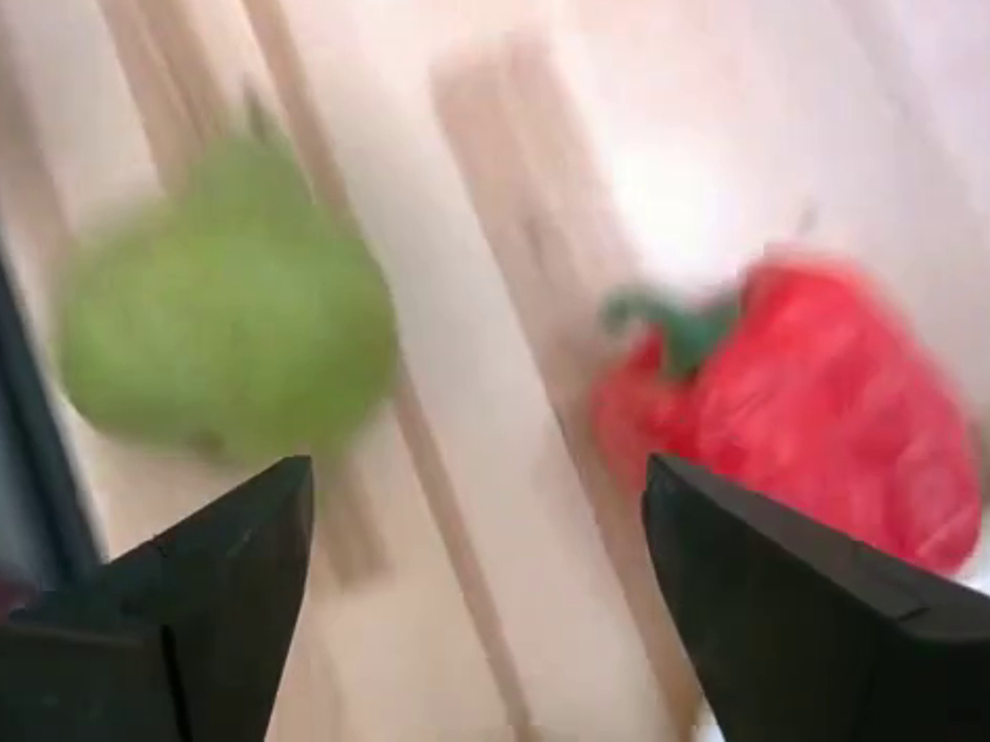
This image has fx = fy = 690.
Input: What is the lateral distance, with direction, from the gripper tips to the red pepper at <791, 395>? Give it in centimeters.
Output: Maybe 6.4 cm right.
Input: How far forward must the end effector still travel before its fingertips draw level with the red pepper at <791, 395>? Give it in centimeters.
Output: Something like 2.9 cm.
